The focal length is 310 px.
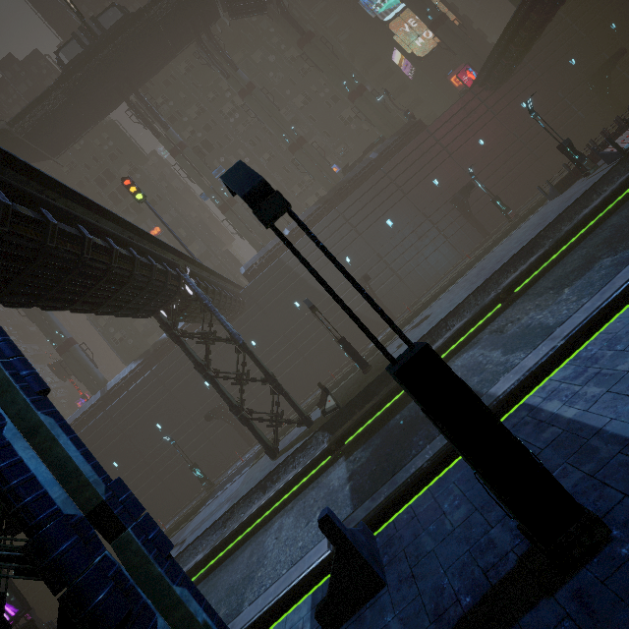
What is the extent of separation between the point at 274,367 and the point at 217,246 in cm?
2366

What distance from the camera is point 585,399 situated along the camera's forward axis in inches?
183

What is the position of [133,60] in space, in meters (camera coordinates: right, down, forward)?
(-19.10, -26.76, 33.12)

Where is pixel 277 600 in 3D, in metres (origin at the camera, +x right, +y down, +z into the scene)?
(-0.80, 6.25, 6.86)

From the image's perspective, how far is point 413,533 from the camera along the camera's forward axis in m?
4.95

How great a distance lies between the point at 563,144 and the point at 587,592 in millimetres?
23194

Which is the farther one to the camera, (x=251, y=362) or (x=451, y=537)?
(x=251, y=362)

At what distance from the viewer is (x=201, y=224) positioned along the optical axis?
46312 mm

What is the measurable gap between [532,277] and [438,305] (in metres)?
5.89

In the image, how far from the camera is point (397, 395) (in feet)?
45.3

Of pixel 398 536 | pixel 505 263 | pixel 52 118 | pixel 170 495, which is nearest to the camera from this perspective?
pixel 398 536

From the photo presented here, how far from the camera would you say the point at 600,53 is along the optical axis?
103ft

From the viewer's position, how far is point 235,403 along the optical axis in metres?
17.6

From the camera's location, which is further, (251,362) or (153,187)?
(153,187)

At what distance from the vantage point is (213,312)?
691 inches

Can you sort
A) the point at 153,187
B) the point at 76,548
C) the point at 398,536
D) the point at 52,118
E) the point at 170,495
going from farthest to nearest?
the point at 153,187 > the point at 52,118 > the point at 170,495 > the point at 398,536 > the point at 76,548

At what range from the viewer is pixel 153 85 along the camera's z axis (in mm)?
43000

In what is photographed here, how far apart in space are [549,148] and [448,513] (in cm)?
3864

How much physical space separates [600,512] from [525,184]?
36.0m

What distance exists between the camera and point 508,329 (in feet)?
38.1

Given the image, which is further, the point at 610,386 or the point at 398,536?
the point at 398,536

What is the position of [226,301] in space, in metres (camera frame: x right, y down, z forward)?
(-6.89, -1.04, 24.64)

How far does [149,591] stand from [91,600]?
102 cm
